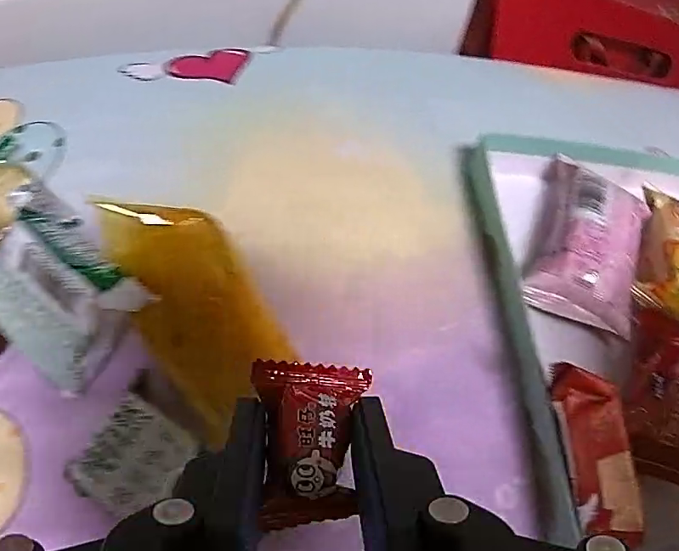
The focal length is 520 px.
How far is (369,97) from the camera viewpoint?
1.056ft

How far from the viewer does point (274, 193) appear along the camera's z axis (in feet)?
0.872

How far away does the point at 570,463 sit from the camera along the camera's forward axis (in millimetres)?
174

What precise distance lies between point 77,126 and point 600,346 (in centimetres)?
31.5

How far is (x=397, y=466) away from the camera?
92 mm

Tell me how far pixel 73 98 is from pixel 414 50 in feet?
0.868

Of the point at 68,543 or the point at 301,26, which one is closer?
the point at 68,543

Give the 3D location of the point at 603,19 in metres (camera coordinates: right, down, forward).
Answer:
(0.267, -0.254, 0.427)

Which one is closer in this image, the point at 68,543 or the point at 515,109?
the point at 68,543

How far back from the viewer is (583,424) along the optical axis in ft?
0.575

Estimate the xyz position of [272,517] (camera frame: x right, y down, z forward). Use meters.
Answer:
(-0.014, 0.054, 0.107)

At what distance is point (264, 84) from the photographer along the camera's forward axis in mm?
314

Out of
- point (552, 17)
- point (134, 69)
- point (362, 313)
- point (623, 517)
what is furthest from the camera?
point (552, 17)

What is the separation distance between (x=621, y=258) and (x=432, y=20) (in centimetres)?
25.2

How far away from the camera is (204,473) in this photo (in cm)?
8.8

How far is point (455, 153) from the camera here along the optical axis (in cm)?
30.6

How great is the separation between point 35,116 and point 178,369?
0.209 meters

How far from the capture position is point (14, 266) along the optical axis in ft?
0.567

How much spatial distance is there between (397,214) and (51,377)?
18.5 centimetres

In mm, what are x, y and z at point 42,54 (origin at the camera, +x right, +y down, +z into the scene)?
(-229, -175, 335)

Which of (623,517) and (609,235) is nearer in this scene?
(623,517)

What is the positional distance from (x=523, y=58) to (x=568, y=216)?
259 mm

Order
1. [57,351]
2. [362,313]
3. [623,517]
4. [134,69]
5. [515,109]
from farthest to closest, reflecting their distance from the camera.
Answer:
[515,109]
[134,69]
[362,313]
[57,351]
[623,517]
